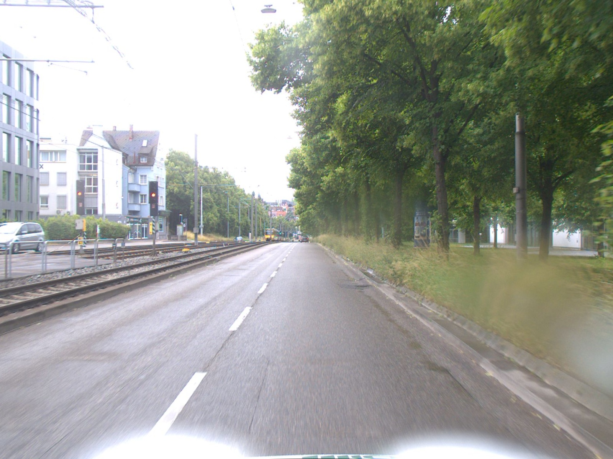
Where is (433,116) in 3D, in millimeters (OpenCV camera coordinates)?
(3360, -2853, 16306)

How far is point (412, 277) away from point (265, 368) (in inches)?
281

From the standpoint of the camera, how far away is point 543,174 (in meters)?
26.4

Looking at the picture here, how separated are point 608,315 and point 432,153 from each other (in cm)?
1461

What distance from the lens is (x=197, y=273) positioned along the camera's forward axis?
74.2 ft

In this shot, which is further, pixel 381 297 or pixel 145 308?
pixel 381 297

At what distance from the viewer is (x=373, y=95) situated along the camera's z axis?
19873 mm

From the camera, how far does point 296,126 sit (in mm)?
19712

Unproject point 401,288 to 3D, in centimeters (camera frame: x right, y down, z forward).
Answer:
(238, 142, 1552)

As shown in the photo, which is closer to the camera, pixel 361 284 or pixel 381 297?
pixel 381 297

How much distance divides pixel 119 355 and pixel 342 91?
481 inches

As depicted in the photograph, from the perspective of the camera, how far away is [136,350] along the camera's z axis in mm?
8069

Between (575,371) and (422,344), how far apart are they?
129 inches

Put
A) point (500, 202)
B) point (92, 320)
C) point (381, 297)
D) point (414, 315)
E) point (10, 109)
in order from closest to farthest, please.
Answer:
point (92, 320) < point (414, 315) < point (381, 297) < point (500, 202) < point (10, 109)

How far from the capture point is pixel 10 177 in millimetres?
60640

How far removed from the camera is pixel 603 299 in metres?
6.85

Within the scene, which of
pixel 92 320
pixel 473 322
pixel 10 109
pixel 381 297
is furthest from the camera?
pixel 10 109

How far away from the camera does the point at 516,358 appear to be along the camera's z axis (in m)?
7.17

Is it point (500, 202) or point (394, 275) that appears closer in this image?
point (394, 275)

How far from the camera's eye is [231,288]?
16.9m

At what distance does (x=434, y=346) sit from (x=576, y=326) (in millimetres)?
2851

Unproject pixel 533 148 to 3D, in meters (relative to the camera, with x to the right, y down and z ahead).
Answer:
(8.57, -2.91, 23.16)

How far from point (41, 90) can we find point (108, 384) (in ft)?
229
